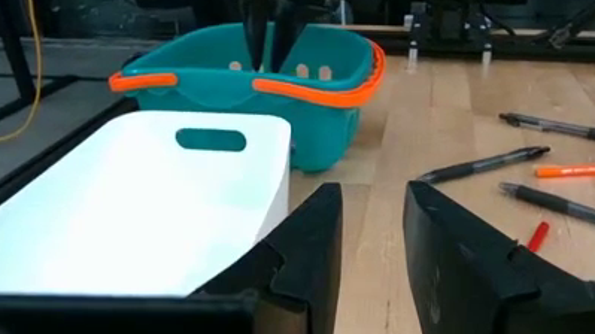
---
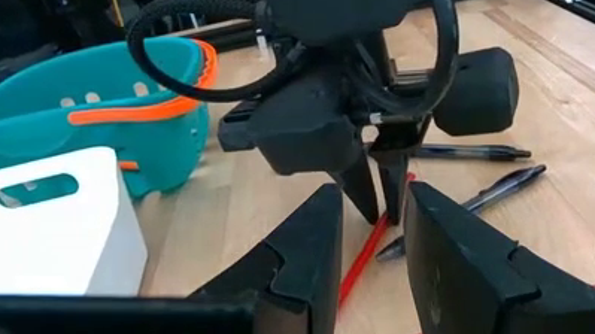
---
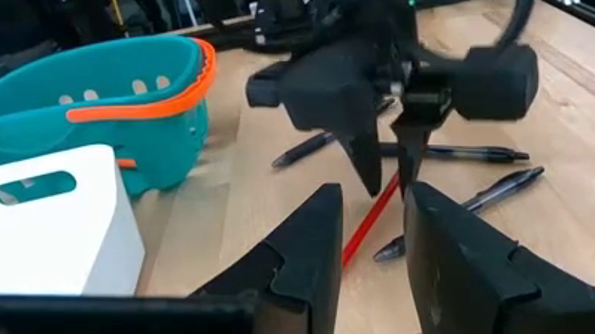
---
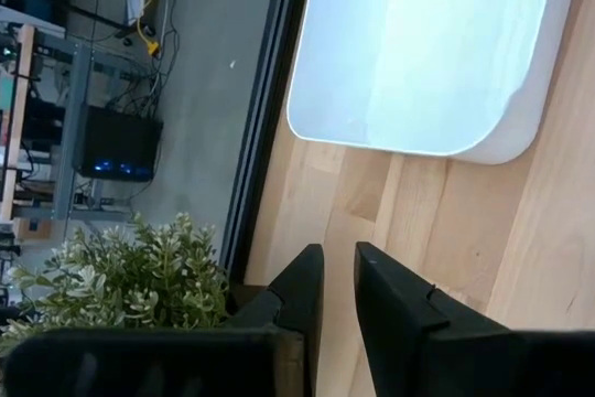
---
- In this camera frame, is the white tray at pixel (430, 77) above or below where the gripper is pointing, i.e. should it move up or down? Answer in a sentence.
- The gripper should go up.
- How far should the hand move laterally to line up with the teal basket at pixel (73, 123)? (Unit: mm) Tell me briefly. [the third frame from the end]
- Close to 199 mm left.
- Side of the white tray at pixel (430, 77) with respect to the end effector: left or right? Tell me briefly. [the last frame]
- right
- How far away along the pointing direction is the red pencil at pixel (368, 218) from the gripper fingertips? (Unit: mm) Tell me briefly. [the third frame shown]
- Around 203 mm to go.
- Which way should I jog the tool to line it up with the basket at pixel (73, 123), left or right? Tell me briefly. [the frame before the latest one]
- Left, no doubt.
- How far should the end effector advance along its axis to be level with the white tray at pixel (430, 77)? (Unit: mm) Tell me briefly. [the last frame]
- 178 mm or so.
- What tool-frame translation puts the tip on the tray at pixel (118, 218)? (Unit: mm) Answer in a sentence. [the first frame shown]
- 165 mm left, 131 mm down and 206 mm forward to get there.
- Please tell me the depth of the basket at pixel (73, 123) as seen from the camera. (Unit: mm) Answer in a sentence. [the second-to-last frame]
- The depth is 354 mm.
